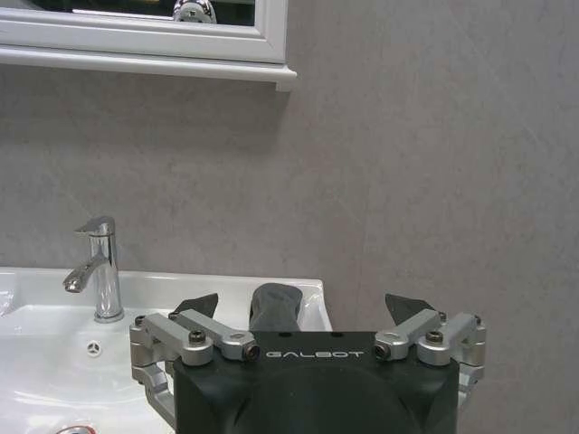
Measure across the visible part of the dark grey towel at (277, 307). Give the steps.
Real size: about 8.6 cm
Edge pixels: (251, 306), (299, 308)
Size in pixels = sqrt((299 - 251)^2 + (308 - 306)^2) = 48 px
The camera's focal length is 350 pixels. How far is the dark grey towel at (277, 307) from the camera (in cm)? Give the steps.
Depth = focal length * real size / size in pixels = 350 * 8.6 / 48 = 62.7 cm
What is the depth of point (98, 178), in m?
0.667
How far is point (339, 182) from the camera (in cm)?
68.9
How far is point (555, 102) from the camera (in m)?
0.675
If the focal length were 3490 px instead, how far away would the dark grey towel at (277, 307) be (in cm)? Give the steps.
Depth = focal length * real size / size in pixels = 3490 * 8.6 / 48 = 625.3 cm
